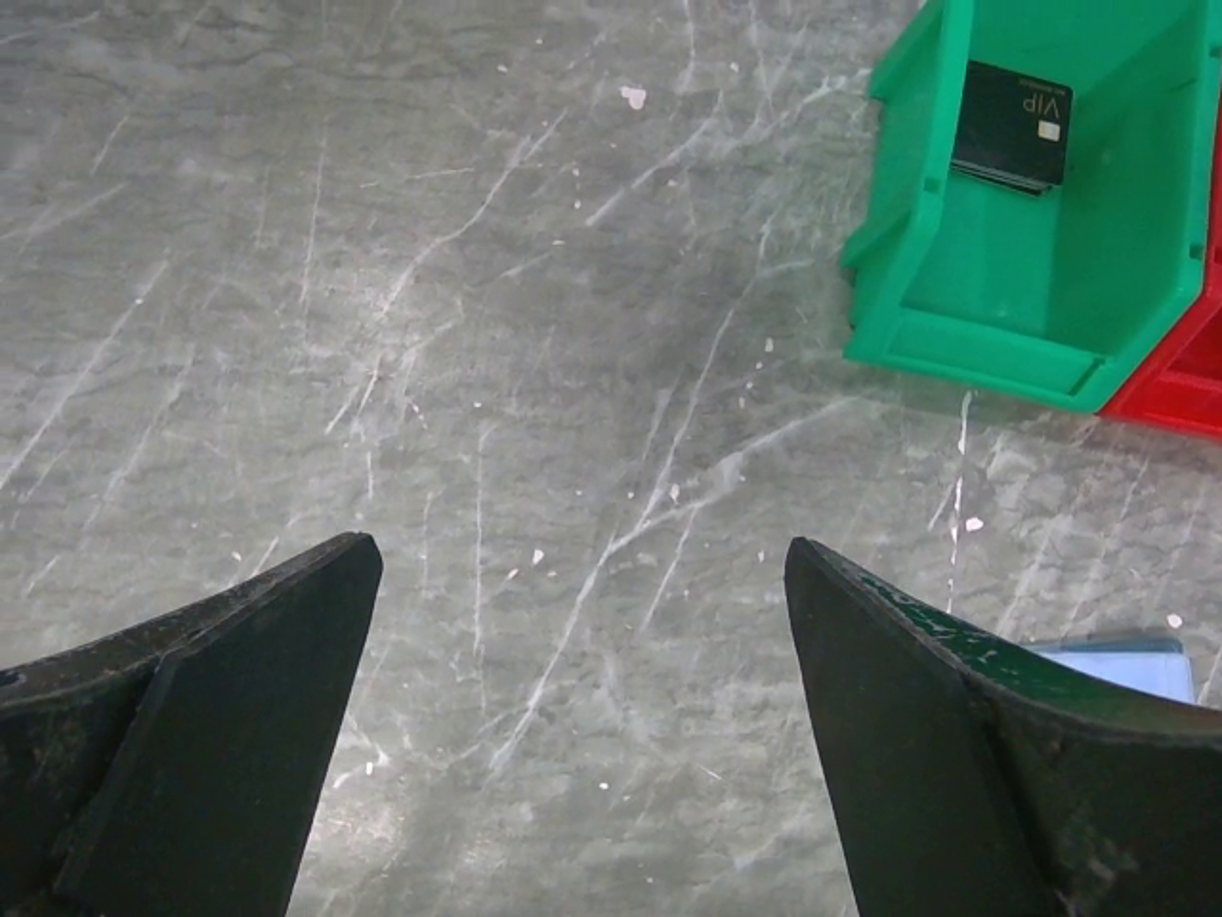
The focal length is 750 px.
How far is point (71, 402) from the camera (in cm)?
31.3
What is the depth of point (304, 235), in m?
0.33
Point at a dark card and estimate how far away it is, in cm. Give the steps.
Position in the image: (1012, 142)
Edges: (1005, 185), (1023, 75)
Size in pixels = √((1023 - 1005)² + (185 - 75)²) = 111 px
Physical size ≈ 5.6 cm
Distance = focal length · physical size / size in pixels = 750 · 5.6 / 111 = 37.8 cm
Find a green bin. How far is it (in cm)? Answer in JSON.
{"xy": [999, 287], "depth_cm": 36.6}
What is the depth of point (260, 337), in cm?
32.5
